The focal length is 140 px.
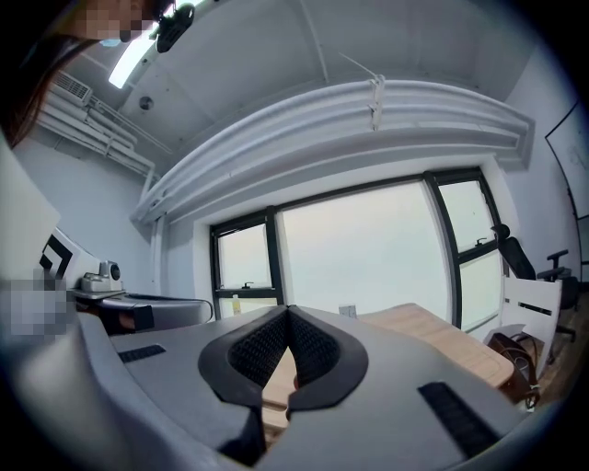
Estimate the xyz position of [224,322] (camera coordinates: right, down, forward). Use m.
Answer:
(-0.040, 0.051, 0.071)

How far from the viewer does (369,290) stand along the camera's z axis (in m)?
1.101

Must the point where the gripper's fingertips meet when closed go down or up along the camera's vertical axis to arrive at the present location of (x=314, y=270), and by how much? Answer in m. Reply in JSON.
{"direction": "down", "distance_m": 0.270}

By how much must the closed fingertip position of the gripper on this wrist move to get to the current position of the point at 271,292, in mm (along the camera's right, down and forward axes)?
(-186, 491, 1207)

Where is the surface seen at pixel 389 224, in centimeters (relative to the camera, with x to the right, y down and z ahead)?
(91.1, -12.0, 113.5)

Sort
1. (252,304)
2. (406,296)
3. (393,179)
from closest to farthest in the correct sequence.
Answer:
(406,296)
(393,179)
(252,304)

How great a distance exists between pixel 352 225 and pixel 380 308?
31.55 inches

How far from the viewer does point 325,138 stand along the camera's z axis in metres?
0.881

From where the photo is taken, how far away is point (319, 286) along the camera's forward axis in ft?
4.101

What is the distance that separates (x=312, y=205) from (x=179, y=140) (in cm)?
230.5

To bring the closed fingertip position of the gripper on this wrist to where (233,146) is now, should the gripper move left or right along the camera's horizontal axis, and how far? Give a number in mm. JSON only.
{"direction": "left", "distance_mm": 407}

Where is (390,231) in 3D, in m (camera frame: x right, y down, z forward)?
(0.910, -0.051, 1.123)

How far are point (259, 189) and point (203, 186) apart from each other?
55.0cm

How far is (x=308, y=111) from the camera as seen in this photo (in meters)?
0.691

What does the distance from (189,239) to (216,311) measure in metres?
0.937

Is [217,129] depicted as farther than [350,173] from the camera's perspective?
Yes

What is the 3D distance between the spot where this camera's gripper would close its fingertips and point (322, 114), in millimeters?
1061

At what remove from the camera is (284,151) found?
96.1 cm

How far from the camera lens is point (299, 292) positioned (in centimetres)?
130.3

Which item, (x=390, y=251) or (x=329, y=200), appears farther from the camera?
(x=329, y=200)

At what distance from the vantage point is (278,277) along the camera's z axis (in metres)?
1.295

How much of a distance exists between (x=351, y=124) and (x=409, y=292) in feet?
4.721

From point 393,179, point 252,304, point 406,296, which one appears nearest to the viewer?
point 406,296

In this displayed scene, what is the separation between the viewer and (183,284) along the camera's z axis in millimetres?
1388

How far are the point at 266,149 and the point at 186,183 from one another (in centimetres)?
87.6

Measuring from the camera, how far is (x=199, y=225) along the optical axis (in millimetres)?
1532
